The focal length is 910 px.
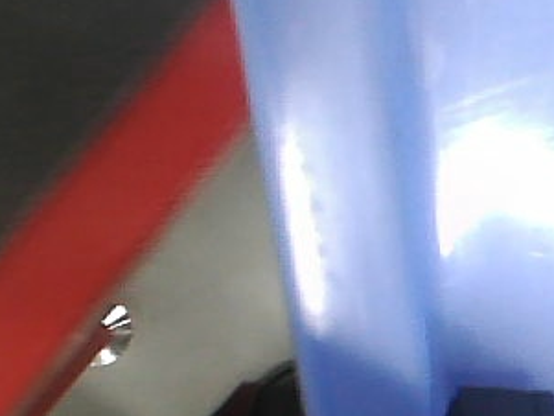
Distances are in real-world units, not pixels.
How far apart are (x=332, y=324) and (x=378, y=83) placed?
0.082ft

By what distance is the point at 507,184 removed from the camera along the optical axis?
0.11 m

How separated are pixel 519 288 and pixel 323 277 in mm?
36

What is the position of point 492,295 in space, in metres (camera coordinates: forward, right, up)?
(0.117, 0.028, -0.011)

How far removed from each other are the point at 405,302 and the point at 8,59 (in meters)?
0.19

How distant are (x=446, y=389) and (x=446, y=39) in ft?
0.14

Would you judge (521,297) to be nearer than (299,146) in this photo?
No

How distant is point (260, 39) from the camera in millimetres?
89

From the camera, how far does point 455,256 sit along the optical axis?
116 mm

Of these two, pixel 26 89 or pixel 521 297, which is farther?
pixel 26 89

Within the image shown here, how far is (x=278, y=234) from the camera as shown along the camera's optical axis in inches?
3.67

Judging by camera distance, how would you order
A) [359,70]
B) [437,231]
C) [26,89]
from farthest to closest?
1. [26,89]
2. [437,231]
3. [359,70]

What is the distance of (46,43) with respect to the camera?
26.1 centimetres

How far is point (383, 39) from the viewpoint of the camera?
0.09 meters

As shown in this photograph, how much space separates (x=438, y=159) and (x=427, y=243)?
1.1cm

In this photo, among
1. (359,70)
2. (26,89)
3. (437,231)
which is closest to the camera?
(359,70)

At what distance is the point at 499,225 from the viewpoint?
115mm

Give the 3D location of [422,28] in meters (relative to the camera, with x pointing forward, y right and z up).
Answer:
(0.110, 0.018, 0.022)

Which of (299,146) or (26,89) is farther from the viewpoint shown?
(26,89)

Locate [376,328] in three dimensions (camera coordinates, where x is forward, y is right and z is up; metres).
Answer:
(0.093, 0.010, -0.013)

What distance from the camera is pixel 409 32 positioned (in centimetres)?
10.9

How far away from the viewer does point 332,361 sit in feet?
0.30

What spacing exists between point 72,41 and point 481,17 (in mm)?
165
